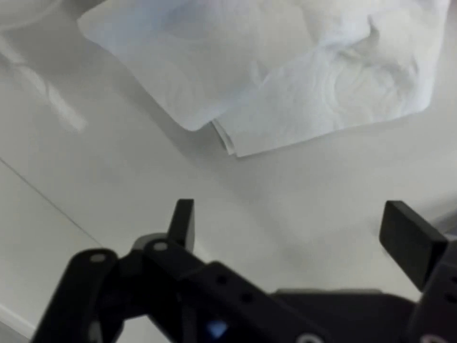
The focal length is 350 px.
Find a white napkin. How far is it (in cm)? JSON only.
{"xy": [289, 70], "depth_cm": 23.1}
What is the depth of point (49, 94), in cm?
27.1
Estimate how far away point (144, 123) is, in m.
0.277
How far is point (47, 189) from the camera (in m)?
0.329
